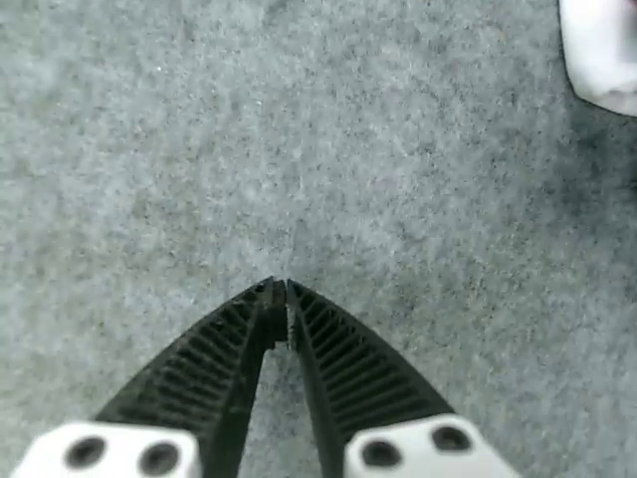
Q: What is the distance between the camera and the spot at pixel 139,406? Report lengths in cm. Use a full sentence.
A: The spot at pixel 139,406 is at a depth of 8.5 cm.
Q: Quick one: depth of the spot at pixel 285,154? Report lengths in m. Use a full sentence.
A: The camera is separated from the spot at pixel 285,154 by 0.142 m.
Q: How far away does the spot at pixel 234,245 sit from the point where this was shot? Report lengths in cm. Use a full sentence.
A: The distance from the camera to the spot at pixel 234,245 is 13.9 cm.
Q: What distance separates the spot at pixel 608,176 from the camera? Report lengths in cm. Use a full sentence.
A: The camera sees the spot at pixel 608,176 at a depth of 15.4 cm.
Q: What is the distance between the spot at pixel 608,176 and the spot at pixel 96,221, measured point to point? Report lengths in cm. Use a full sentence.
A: Measured point to point, the spot at pixel 608,176 and the spot at pixel 96,221 are 16.6 cm apart.
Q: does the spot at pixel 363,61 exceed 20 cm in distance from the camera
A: nope
